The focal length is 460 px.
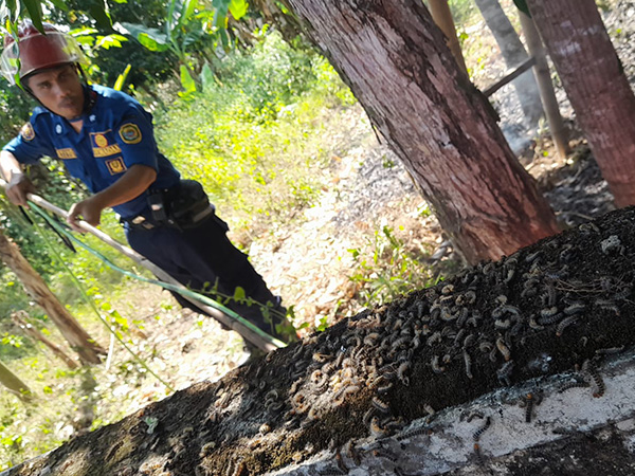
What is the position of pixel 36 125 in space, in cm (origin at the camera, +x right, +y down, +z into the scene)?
(-202, -81, 339)

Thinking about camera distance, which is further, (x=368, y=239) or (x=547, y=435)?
(x=368, y=239)

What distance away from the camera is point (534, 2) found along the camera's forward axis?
264 cm

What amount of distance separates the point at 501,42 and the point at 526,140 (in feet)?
3.19

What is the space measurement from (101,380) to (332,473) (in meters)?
4.70

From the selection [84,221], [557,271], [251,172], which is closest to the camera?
[557,271]

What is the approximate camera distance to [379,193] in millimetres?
5090

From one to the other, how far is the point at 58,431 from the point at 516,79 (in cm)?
564

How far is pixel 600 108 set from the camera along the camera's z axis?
8.92 ft

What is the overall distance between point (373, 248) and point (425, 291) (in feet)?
9.03

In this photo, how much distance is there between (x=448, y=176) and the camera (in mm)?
2584

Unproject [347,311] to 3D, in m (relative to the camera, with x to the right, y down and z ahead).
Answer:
(0.26, 0.64, 4.01)

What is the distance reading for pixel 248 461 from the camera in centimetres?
140

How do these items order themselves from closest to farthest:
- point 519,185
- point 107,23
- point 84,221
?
point 107,23 → point 519,185 → point 84,221

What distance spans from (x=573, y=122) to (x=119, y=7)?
12.7 m

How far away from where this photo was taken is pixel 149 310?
638 centimetres

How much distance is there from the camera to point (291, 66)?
944cm

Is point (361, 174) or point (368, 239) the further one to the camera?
point (361, 174)

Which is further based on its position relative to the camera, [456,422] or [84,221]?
[84,221]

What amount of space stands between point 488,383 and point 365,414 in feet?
1.11

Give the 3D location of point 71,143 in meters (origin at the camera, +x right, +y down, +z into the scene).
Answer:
(-1.69, -0.65, 3.25)

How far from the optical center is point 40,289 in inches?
207

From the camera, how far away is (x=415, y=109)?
7.92 ft
